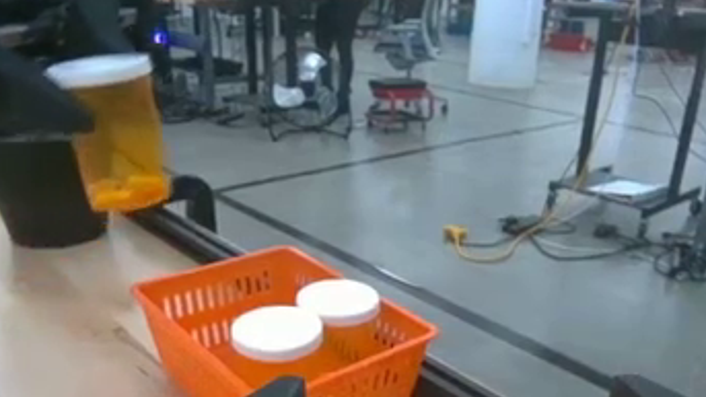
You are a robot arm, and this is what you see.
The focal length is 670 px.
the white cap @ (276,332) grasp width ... 1.7 inches
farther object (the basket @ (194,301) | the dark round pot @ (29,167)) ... the dark round pot
